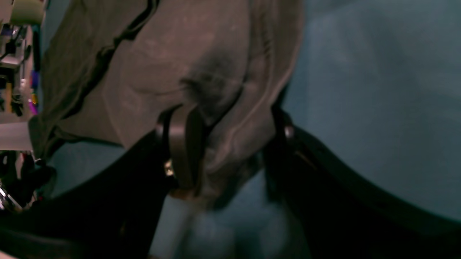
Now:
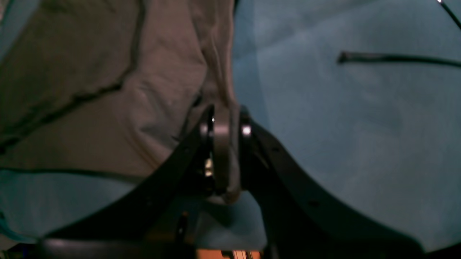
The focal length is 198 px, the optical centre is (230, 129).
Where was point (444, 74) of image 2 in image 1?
out of view
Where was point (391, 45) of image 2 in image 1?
out of view
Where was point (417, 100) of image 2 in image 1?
out of view
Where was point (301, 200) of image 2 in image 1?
on the gripper
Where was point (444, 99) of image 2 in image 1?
out of view
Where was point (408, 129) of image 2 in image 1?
out of view
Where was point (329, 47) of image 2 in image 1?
out of view
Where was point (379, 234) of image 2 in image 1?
on the gripper
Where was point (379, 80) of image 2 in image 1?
out of view
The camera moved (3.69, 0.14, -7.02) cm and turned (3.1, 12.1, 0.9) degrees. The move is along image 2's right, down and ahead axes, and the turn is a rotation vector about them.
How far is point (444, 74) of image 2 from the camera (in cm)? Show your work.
In image 1: out of view, so can't triangulate
Depth ~ 12.0 cm
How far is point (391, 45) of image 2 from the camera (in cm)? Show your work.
In image 1: out of view, so can't triangulate
Depth ~ 13.1 cm
